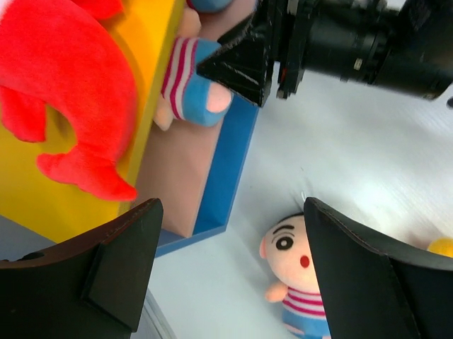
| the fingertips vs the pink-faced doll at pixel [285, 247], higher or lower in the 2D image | higher |
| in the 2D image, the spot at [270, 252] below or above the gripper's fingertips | below |
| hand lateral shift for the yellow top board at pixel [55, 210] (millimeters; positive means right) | -146 |
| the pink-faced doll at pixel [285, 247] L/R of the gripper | right |
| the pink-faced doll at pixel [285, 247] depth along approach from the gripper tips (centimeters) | 6.7 |
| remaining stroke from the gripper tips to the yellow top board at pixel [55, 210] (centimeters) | 3.8 |
